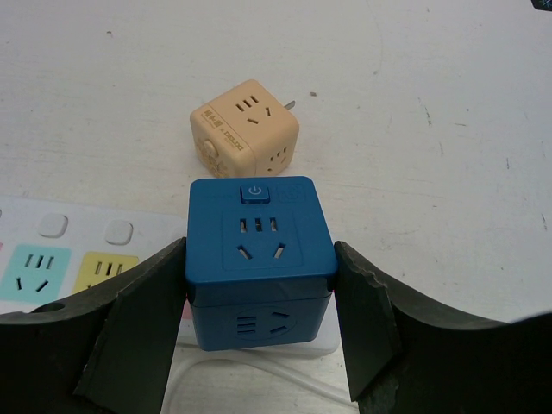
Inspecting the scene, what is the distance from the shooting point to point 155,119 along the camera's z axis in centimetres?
29.0

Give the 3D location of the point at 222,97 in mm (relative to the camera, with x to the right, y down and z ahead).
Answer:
(-37, -79, 234)

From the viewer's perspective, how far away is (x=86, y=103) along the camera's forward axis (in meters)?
0.290

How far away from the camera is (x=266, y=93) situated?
0.785 ft

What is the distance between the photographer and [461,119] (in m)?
0.325

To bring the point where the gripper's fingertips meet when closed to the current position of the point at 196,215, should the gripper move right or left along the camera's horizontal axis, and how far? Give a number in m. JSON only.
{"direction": "left", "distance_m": 0.027}

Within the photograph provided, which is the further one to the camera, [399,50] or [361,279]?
[399,50]

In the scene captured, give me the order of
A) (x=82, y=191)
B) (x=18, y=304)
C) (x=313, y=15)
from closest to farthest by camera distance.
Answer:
(x=18, y=304)
(x=82, y=191)
(x=313, y=15)

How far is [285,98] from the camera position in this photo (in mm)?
314

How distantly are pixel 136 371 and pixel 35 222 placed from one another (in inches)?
6.70

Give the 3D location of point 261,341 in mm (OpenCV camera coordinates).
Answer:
(-7, 61, 159)

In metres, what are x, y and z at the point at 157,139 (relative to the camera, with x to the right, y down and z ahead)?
(-0.100, -0.061, 0.282)

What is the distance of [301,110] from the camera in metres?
0.310

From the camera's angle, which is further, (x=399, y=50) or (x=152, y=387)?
(x=399, y=50)

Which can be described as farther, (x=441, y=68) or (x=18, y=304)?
(x=441, y=68)

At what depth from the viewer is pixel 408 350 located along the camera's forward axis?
0.067 metres

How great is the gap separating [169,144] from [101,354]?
232mm

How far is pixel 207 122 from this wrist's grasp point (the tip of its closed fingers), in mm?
113

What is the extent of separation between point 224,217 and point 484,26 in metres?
0.422

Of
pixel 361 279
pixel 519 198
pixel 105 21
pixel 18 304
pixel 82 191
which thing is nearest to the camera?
pixel 361 279

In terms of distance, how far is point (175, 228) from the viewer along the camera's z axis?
220 mm

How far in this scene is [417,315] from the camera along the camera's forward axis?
72 mm

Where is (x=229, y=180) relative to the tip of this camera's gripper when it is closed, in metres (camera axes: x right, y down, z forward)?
(-0.015, -0.031, 0.009)

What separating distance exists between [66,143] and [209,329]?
0.715 ft

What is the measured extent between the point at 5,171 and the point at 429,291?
33.6 cm

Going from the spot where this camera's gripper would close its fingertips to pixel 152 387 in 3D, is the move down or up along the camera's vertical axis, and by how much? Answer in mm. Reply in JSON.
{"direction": "down", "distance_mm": 38}

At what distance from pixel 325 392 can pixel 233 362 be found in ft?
0.203
